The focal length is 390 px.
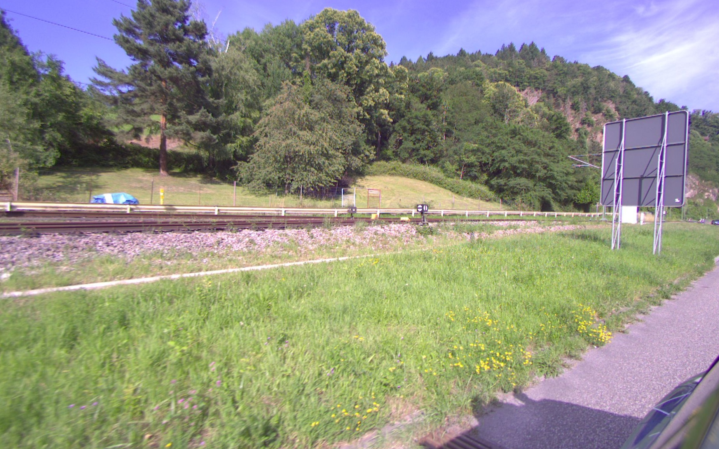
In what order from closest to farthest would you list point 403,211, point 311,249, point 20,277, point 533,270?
1. point 20,277
2. point 533,270
3. point 311,249
4. point 403,211

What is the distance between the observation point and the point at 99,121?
34095mm

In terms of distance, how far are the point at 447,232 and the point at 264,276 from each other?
30.0 feet

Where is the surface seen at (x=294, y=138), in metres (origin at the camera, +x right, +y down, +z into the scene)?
(-6.09, -7.77, 35.94)

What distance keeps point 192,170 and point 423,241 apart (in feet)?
118

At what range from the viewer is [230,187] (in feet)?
128

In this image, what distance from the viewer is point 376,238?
11.7 metres

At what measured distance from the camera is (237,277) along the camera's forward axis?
592 cm

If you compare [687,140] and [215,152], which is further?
[215,152]

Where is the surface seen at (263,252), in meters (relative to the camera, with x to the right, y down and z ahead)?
(-2.10, 0.58, 8.43)

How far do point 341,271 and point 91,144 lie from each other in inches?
1578

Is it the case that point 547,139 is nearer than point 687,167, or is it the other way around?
point 687,167

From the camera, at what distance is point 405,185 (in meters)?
58.2

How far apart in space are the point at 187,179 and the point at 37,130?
1215 cm

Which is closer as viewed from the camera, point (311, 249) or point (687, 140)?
point (311, 249)

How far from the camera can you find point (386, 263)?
8.00 meters

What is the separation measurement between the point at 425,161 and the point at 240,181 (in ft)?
139

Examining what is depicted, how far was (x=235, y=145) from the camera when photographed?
1581 inches

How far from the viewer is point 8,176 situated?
18.9 meters

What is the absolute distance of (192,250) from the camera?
774 centimetres

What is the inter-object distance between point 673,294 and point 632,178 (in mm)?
7842

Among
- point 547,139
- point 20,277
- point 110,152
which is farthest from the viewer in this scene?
point 547,139

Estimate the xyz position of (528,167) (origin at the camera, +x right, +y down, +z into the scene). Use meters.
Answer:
(25.12, -8.13, 57.62)
